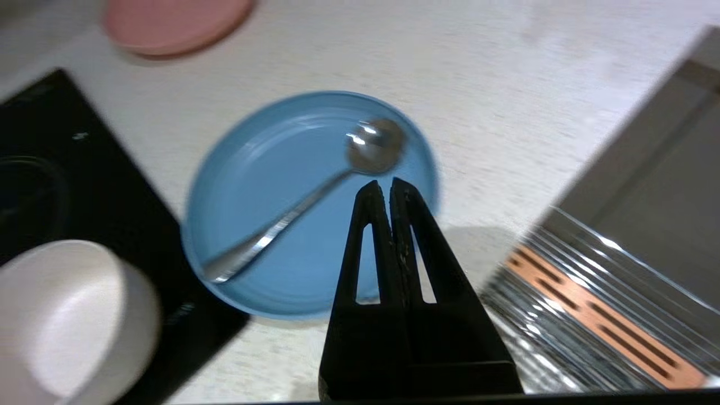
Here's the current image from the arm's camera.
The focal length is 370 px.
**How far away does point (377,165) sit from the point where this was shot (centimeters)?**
29.8 cm.

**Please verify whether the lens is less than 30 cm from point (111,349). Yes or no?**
Yes.

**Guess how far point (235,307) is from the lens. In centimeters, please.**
25.4 cm.

